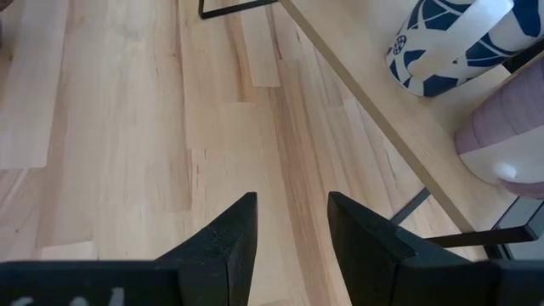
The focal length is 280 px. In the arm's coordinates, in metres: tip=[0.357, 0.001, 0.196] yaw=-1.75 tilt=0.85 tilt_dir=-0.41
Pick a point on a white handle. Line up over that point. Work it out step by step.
White handle: at (454, 36)
Spot straight below the gripper: (231, 257)
Error right in the image ≈ 0.104 m
Error up in the image ≈ 0.110 m
Image right, in the arm's axes = (cos(yaw), sin(yaw)) = (cos(-1.75), sin(-1.75)) = (-0.178, -0.984)
Image up, in the arm's axes = (-sin(yaw), cos(yaw)) = (0.984, -0.178)
Move = error right × image right + error up × image up = 0.104 × (-0.178, -0.984) + 0.110 × (0.984, -0.178) = (0.090, -0.122) m
New position = tip + move = (0.357, 0.001) + (0.090, -0.122) = (0.447, -0.121) m
Distance to move = √(0.090² + (-0.122)²) = 0.152 m
Lined up already (within 0.02 m)? 0.152 ≥ 0.02, so no
